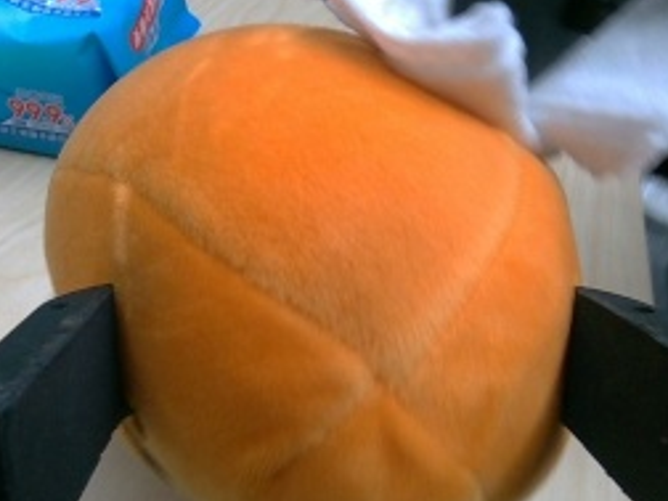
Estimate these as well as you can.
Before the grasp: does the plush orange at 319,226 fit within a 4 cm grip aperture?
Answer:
no
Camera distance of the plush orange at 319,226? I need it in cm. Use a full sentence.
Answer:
The z-distance from the camera to the plush orange at 319,226 is 8.3 cm.
